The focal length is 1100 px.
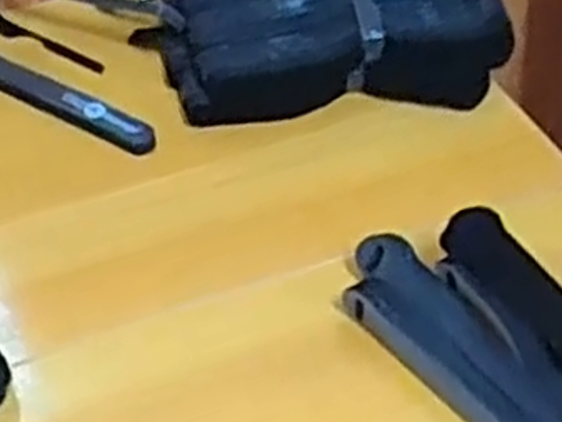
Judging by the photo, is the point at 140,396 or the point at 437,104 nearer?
the point at 140,396

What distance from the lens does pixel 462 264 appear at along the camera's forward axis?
0.58 metres

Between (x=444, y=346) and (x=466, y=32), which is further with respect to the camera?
(x=466, y=32)

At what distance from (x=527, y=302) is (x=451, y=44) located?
0.704 ft

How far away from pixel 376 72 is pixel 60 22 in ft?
0.73

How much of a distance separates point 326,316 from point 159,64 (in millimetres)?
235

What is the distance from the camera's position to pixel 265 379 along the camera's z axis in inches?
21.82

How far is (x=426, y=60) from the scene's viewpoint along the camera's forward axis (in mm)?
715

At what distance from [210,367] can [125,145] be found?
17.1 centimetres

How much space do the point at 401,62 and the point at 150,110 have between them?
0.538 ft

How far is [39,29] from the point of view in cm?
75.7

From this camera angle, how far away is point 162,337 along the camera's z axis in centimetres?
56.6

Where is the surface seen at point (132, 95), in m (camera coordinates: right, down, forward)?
(-0.094, -0.073, 0.701)

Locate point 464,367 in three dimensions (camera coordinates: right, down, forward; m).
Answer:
(0.091, 0.078, 0.546)

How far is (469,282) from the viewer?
579mm

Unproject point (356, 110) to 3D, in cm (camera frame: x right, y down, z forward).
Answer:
(4.8, -6.4, 71.0)

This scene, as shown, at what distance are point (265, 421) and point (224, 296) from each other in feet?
0.26

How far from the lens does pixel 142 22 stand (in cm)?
76.9

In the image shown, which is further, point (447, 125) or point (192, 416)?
point (447, 125)

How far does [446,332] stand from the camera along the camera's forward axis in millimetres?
557

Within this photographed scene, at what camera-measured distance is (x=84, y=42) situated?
75.0 centimetres
